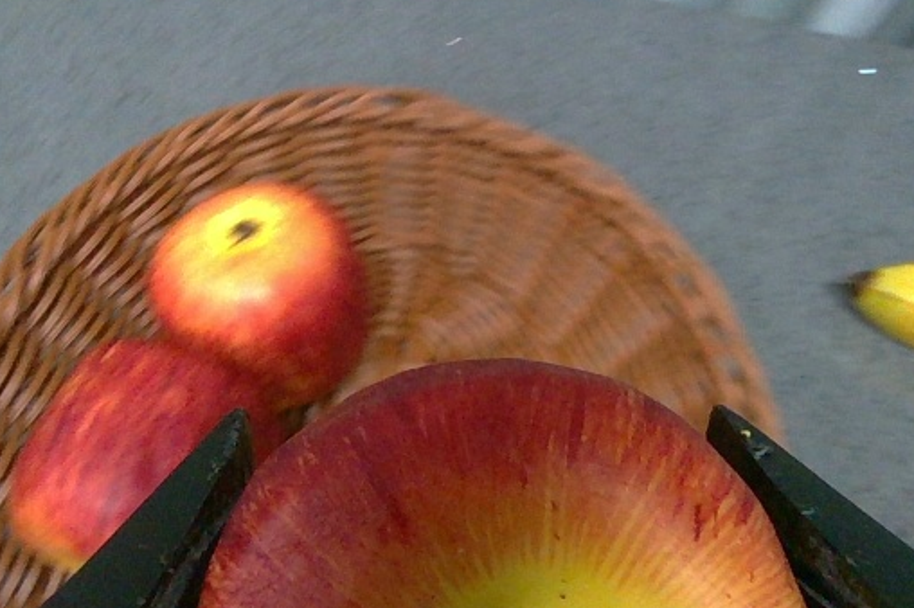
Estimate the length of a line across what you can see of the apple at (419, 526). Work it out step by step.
Physical size ≈ 5.5 cm
Endpoints: (227, 526), (770, 526)
Size in the image = 770 − 227 = 543 px
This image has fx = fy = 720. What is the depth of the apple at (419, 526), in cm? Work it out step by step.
Depth = focal length × physical size / size in the image = 720 × 5.5 / 543 = 7.3 cm
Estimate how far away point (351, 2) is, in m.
0.39
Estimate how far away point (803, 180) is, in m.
0.35
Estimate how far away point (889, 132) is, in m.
0.38
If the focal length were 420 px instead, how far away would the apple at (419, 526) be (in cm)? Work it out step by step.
Depth = focal length × physical size / size in the image = 420 × 5.5 / 543 = 4.3 cm
